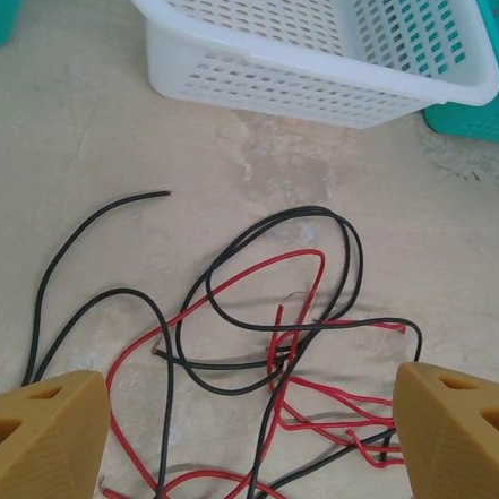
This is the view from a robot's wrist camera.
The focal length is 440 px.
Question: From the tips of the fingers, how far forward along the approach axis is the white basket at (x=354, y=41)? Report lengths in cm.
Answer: 37.5 cm.

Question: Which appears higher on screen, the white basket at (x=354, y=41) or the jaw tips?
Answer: The white basket at (x=354, y=41).

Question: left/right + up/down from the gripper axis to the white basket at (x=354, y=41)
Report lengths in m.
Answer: 0.100 m right; 0.046 m up.

